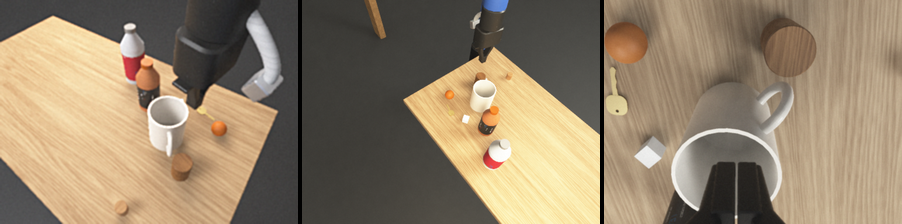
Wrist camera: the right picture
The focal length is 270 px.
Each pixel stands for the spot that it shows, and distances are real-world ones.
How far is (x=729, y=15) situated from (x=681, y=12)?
48mm

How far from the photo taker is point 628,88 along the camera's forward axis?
29.7 cm

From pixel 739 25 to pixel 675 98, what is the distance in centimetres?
10.8

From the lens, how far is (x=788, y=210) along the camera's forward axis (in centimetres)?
37.6

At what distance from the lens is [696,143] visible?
293 millimetres

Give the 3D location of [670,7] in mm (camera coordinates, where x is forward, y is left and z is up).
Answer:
(263, 82, 105)

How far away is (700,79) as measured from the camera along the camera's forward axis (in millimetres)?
295

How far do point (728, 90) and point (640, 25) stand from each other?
4.44 inches

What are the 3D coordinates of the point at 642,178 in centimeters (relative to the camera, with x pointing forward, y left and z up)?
(34.9, 14.7, -8.9)

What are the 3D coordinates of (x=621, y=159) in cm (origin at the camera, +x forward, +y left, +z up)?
(33.6, 17.0, -6.1)

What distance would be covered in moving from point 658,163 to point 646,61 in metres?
0.13

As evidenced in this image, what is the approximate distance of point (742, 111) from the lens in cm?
23.1

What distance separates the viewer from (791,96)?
223mm

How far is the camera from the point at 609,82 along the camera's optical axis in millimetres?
293

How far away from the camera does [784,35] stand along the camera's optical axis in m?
0.22

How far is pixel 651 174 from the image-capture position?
0.35m
